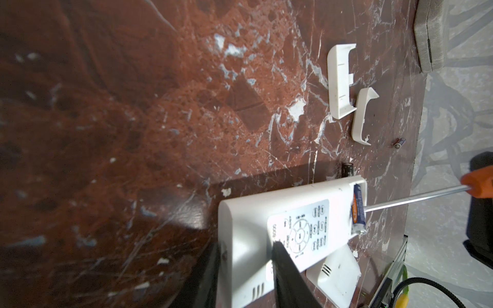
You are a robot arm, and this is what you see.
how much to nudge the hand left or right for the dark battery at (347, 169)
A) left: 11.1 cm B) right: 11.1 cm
B) right: 11.1 cm
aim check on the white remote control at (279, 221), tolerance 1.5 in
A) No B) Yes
B) Yes
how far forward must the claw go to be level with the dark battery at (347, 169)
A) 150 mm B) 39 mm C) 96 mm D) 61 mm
C) 96 mm
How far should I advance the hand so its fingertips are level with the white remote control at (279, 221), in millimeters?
9 mm
